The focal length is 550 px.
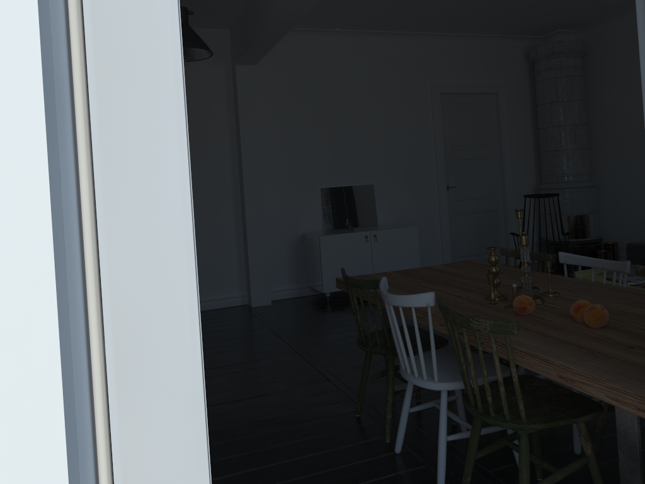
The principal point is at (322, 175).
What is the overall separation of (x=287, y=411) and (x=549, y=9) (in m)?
5.32

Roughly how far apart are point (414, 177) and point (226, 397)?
4.18 m

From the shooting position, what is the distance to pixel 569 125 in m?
7.15

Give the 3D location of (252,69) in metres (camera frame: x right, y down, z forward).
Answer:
(-0.77, -1.18, 6.13)

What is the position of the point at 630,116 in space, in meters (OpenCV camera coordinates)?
(3.80, -0.73, 6.84)

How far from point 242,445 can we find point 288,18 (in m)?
3.20

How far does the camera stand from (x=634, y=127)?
268 inches

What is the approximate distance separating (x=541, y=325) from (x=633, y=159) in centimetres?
561

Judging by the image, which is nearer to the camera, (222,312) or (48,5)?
(48,5)

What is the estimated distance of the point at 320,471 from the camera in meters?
2.55

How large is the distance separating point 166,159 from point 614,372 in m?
1.72

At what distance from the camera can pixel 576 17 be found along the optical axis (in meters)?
6.79

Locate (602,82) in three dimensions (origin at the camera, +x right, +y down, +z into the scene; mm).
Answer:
(3635, -1206, 7201)

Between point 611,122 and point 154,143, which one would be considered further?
point 611,122

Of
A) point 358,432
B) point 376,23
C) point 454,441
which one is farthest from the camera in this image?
point 376,23

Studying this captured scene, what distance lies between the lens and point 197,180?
6077 millimetres

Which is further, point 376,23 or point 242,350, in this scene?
point 376,23

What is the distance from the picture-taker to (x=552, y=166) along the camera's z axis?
728 centimetres

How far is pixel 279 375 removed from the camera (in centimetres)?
386

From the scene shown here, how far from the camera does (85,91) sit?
1.02 feet

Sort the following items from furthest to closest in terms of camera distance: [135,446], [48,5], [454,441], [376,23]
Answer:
[376,23] → [454,441] → [135,446] → [48,5]

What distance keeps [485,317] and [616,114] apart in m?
5.77

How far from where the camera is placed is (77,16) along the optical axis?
31 centimetres
